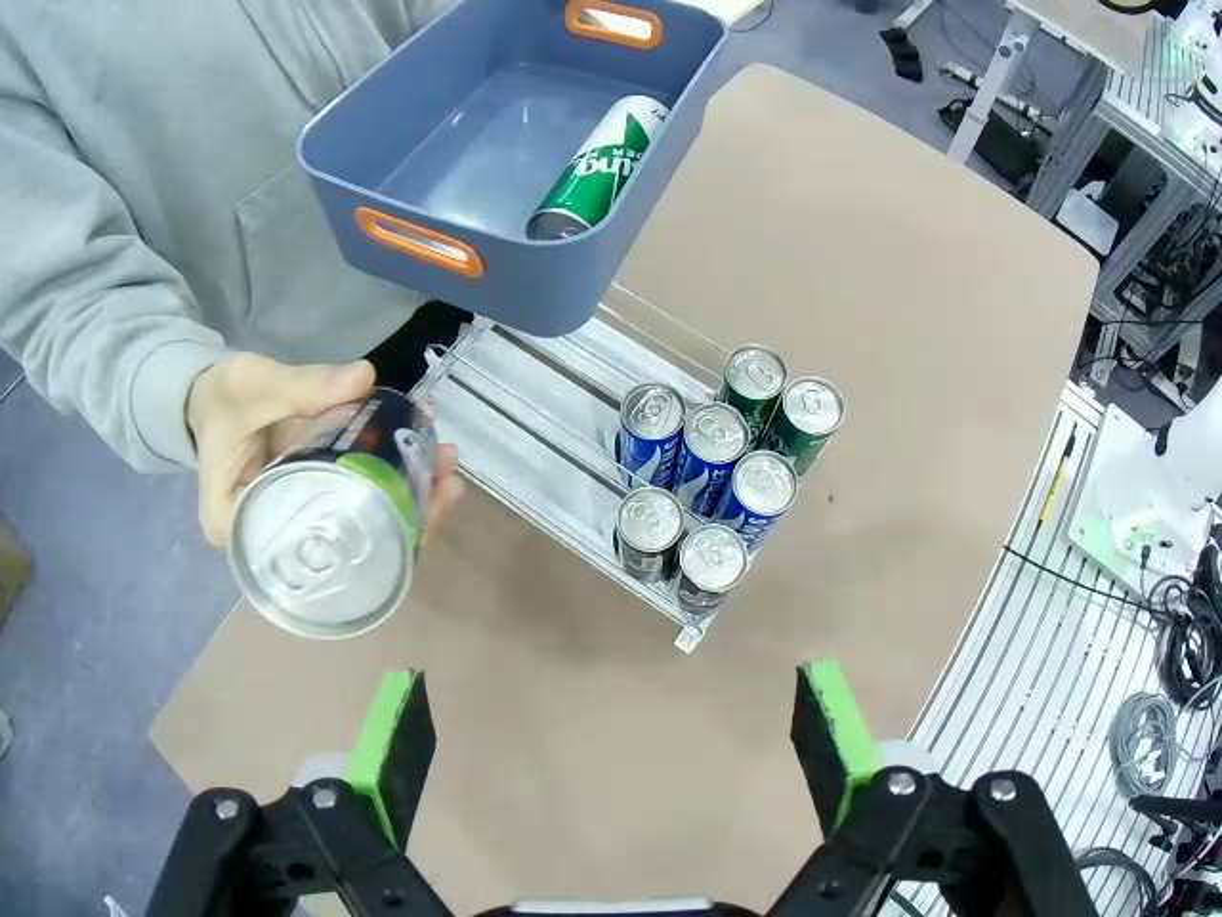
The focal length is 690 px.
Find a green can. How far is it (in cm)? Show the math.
Pixel: (808, 415)
Endpoints: (779, 403), (829, 438)
Size in the image = √((829 - 779)² + (438 - 403)²) = 61 px
Physical size ≈ 4.9 cm
Distance from the camera = focal length · physical size / size in the image = 690 · 4.9 / 61 = 55.4 cm
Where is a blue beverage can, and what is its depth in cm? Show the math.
Pixel: (715, 430)
Endpoints: (684, 445), (732, 469)
Size in the image = √((732 - 684)² + (469 - 445)²) = 54 px
Physical size ≈ 4.1 cm
Distance from the camera = focal length · physical size / size in the image = 690 · 4.1 / 54 = 52.4 cm
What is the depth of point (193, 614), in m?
1.48
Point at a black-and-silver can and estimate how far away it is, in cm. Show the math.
Pixel: (652, 514)
Endpoints: (615, 534), (680, 534)
Size in the image = 680 - 615 = 65 px
Physical size ≈ 4.9 cm
Distance from the camera = focal length · physical size / size in the image = 690 · 4.9 / 65 = 52.0 cm
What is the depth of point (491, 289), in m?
0.38
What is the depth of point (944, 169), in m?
0.83
